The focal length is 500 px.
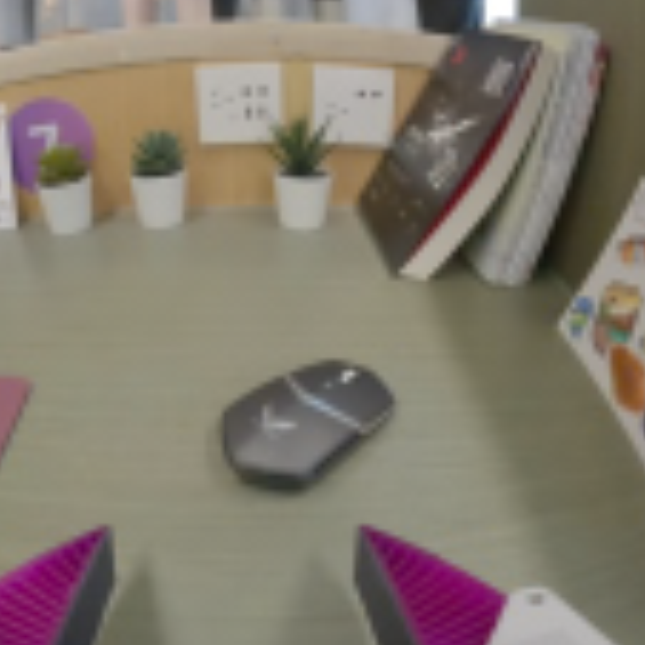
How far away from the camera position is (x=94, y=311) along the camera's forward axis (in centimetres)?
36.2

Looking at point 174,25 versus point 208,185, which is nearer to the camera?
point 174,25

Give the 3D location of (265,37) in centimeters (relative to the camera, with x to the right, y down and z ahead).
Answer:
(-4.6, -29.6, 45.6)

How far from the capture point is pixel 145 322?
1.160ft

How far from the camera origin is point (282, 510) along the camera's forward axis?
230 mm

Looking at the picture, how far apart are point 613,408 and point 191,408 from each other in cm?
28.8

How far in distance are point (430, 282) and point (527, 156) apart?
14.3 centimetres

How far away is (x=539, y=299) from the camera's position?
42.4 cm

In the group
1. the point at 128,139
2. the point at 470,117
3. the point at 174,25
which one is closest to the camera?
the point at 470,117

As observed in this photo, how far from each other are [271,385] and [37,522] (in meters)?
0.14

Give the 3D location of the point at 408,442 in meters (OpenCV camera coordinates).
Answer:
(0.050, 0.066, 0.275)

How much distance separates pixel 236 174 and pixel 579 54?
15.04 inches

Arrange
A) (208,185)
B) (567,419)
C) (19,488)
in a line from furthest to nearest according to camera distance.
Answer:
(208,185), (567,419), (19,488)

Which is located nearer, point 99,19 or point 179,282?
point 179,282

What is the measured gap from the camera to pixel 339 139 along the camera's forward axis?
1.718 ft

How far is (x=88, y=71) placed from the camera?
17.45 inches

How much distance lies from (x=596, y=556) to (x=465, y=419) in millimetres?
120

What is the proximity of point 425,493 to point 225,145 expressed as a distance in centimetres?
41.8

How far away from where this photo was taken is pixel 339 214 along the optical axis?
555 mm

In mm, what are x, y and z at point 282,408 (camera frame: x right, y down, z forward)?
(-19, 43, 250)

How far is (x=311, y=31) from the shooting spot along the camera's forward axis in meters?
0.46

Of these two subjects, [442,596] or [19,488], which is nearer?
[442,596]

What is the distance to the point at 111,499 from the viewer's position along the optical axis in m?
0.22
